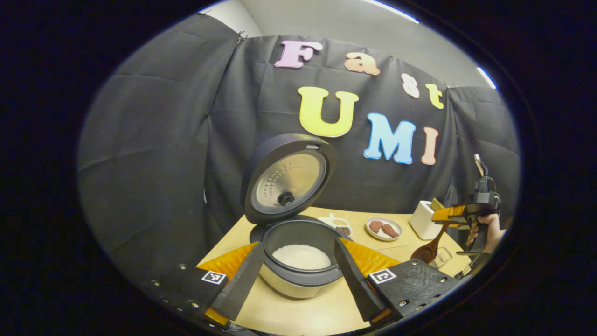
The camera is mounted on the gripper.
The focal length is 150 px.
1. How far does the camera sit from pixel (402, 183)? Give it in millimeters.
approximately 881 millimeters
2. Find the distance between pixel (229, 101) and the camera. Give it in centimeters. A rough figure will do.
approximately 78 centimeters
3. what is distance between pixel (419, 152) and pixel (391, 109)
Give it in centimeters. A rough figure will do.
approximately 41 centimeters
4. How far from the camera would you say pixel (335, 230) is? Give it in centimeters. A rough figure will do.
approximately 40 centimeters
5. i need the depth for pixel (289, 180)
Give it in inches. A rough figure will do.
approximately 15 inches
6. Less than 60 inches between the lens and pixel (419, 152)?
yes
